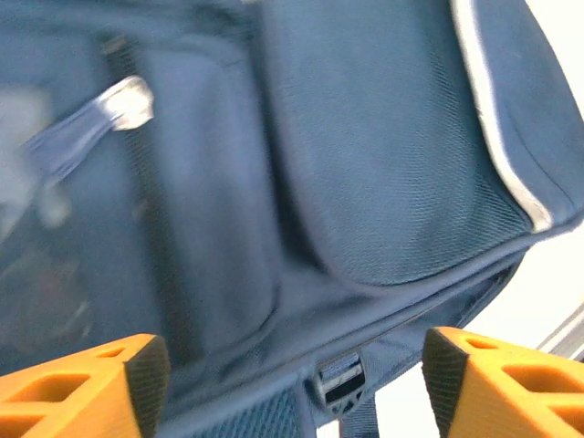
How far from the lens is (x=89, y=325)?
0.155 m

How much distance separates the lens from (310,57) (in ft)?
0.507

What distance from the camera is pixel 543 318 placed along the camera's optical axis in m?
0.337

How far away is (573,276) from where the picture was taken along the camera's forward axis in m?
0.379

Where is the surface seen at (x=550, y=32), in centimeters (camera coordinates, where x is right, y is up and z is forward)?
(33.8, 24.0, 45.7)

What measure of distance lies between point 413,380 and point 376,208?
15.6cm

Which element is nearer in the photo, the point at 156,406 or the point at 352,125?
the point at 156,406

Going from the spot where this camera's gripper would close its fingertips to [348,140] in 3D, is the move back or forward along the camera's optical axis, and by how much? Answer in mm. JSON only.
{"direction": "forward", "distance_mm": 64}

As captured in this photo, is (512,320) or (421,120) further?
(512,320)

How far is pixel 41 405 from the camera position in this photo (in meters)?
0.060

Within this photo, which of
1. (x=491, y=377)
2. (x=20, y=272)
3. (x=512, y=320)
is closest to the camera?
(x=491, y=377)

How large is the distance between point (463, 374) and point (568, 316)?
1.260ft

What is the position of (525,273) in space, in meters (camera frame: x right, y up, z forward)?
(0.224, -0.051, 0.336)

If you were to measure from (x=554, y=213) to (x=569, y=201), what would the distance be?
0.042 ft

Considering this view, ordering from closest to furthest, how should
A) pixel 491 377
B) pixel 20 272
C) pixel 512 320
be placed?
pixel 491 377 → pixel 20 272 → pixel 512 320

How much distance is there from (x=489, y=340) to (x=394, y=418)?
0.186m

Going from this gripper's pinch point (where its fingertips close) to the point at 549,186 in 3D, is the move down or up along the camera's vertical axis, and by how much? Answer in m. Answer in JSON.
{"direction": "up", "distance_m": 0.050}

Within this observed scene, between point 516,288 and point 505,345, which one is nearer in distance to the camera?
point 505,345

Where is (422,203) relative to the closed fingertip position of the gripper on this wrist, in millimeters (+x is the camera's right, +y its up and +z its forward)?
(60, 42, 73)

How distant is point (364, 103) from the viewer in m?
0.164

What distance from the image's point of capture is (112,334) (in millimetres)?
157

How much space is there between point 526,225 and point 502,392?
128 millimetres

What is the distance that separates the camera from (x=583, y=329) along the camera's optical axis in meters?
0.367

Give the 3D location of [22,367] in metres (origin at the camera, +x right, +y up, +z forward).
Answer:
(-0.108, -0.060, 0.143)

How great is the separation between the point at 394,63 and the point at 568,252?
1.137 feet

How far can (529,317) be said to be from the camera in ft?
1.071

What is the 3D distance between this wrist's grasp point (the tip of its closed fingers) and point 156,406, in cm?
3.8
